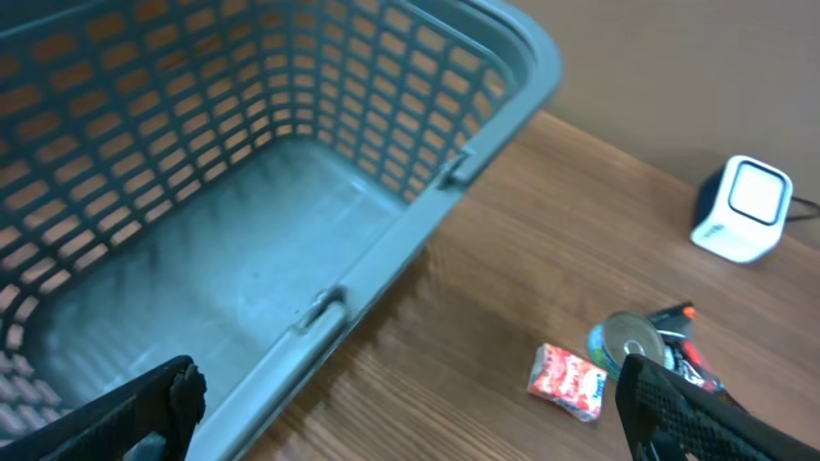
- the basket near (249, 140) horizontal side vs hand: left
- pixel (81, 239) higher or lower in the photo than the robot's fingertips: higher
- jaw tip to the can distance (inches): 17.6
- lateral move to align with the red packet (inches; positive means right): +6.3
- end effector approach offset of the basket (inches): 15.8
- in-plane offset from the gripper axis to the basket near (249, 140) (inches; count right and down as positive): [-7.3, +1.7]
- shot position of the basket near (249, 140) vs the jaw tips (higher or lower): higher
